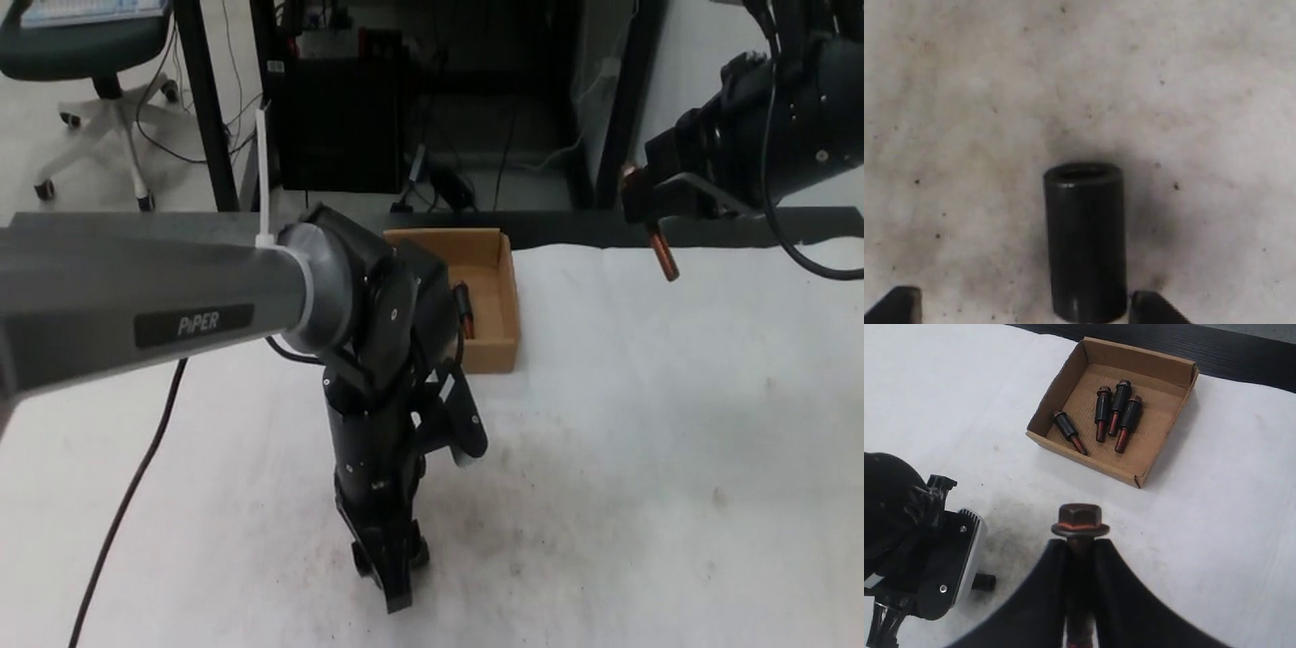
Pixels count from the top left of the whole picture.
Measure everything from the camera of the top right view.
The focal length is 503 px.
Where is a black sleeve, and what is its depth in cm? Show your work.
Location: (1087, 242)
Edge pixels: (1047, 244), (1124, 242)
Size in the image = sqrt((1124 - 1047)^2 + (244 - 242)^2) = 77 px
Physical size: about 1.8 cm
Distance from the camera = focal length * physical size / size in the image = 503 * 1.8 / 77 = 11.8 cm
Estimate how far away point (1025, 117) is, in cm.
11.8
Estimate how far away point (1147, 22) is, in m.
0.11
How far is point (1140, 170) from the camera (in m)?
0.12
